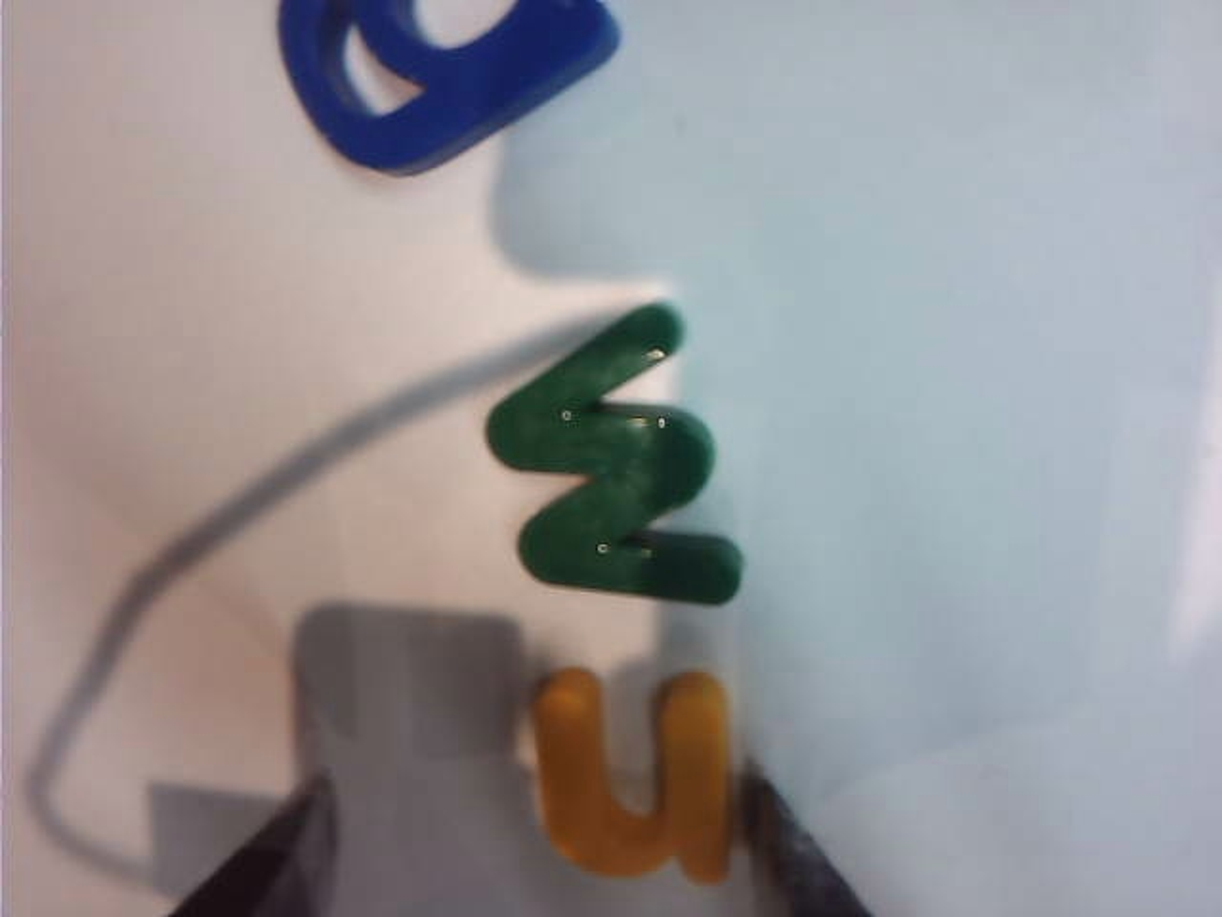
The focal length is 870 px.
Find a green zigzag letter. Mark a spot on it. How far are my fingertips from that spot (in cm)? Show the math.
Where the fingertips would meet: at (540, 794), depth: about 9.6 cm
Green zigzag letter: at (642, 457), depth: about 9.1 cm
Ahead = object depth - fingertip depth = 9.1 - 9.6 = -0.5 cm
Right of the fingertips: about 1.1 cm
Down from the fingertips: about -3.7 cm
Distance = sqrt(ahead^2 + right^2 + down^2) = sqrt((-0.5)^2 + 1.1^2 + (-3.7)^2) = 3.9 cm
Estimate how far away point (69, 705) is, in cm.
11.8
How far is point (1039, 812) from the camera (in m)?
0.096
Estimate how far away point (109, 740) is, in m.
0.118
